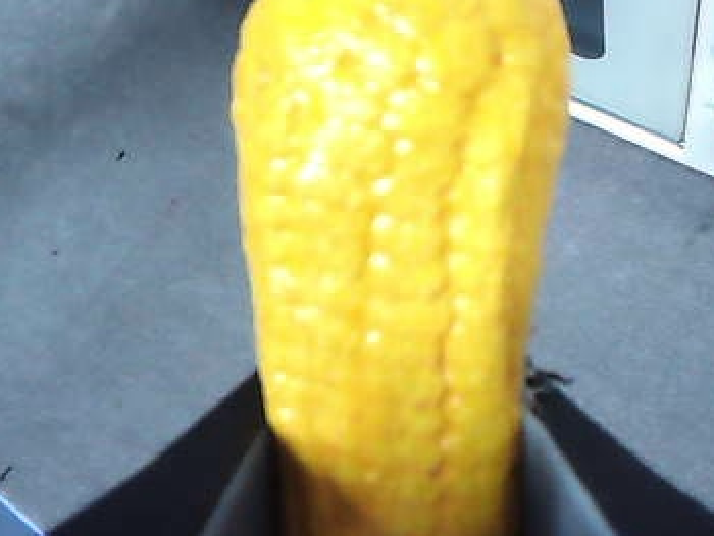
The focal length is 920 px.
please estimate depth for the corn at (x=400, y=253)
Answer in millimetres. A rough figure will do. Say it as you would aloud. Ninety-two millimetres
is the point at (x=508, y=278) further away than 40 millimetres from cam
(yes/no) Yes
From the corn at (x=400, y=253), how far is the point at (x=504, y=369), in millimetres? A rough figure will do. Say it as you would aloud. Nineteen millimetres
From where this photo was taken, how far away is the point at (x=411, y=72), in millimetres? A rough figure will do. Say it as you would aloud. Eighty-six millimetres
